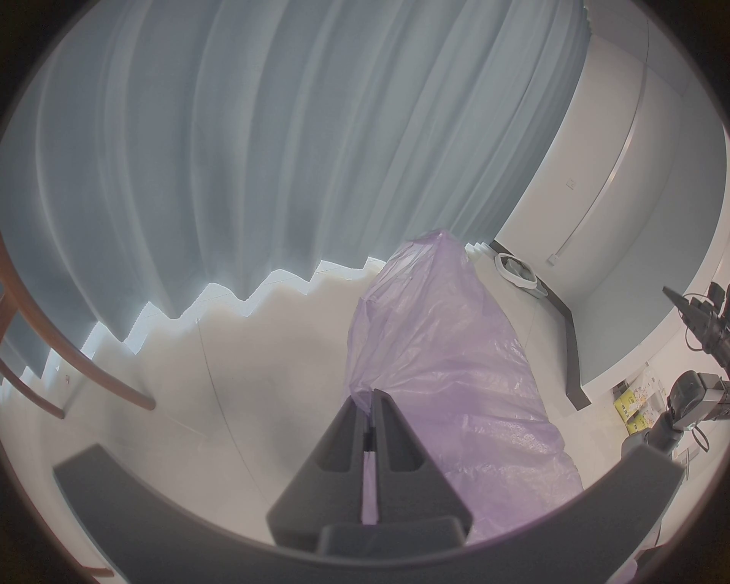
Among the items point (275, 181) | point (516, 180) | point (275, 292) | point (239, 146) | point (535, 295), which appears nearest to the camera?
point (239, 146)

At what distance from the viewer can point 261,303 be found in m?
0.56

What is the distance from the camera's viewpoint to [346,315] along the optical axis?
0.64 meters

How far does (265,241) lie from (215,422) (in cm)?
46.3

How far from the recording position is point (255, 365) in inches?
16.90

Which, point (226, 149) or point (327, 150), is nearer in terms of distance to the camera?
point (226, 149)

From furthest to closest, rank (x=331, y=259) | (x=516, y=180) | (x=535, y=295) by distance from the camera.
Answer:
(x=535, y=295) → (x=516, y=180) → (x=331, y=259)

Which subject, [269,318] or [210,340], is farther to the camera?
[269,318]

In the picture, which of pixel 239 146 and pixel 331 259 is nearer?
pixel 239 146

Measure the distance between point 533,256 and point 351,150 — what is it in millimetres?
2009

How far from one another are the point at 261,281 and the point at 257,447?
1.466 ft

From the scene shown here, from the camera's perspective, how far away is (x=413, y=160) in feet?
1.90

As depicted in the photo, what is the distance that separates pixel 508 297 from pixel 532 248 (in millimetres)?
897

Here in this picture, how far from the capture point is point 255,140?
281 mm

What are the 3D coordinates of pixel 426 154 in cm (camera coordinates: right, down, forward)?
(20.8, -47.2, 57.2)

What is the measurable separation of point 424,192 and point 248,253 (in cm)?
61.3

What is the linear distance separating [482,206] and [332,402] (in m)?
1.28

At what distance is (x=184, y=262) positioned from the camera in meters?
0.37

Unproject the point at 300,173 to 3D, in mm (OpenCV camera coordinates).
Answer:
(-161, -297, 430)

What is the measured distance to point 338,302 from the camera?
66.8 centimetres

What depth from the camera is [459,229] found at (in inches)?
43.11

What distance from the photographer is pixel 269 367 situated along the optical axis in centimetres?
44.1

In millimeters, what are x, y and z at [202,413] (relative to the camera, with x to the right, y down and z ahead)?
(-351, 260, 304)
